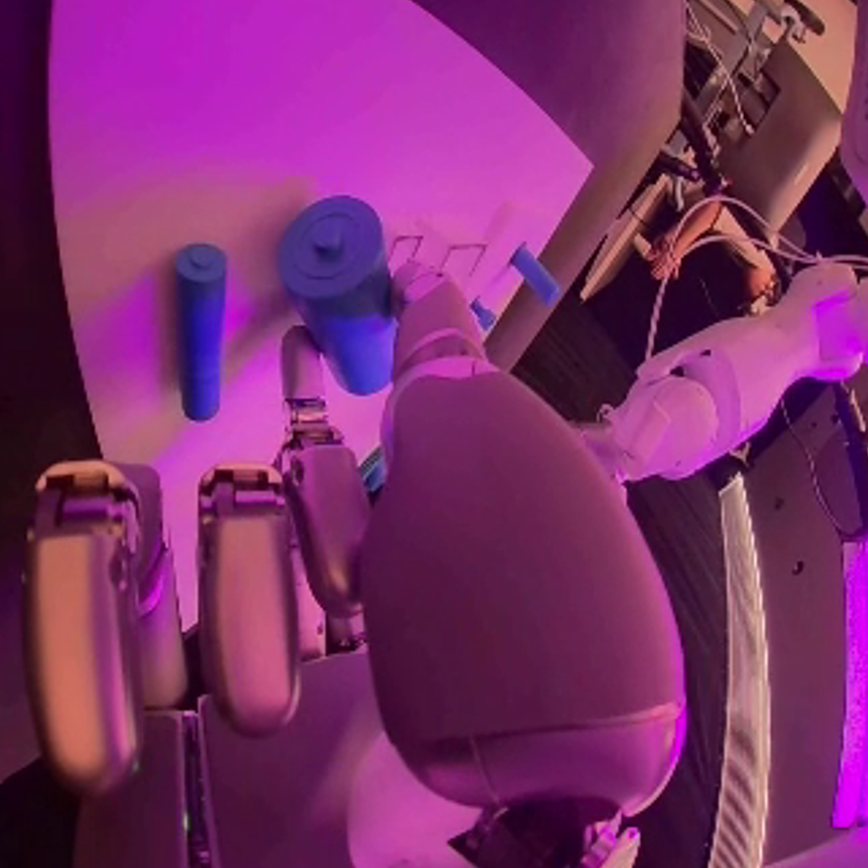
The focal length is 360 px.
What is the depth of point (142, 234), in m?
0.076
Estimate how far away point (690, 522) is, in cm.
164.5
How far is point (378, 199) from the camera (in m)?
0.132
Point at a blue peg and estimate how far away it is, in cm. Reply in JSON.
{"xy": [199, 324], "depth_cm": 9.1}
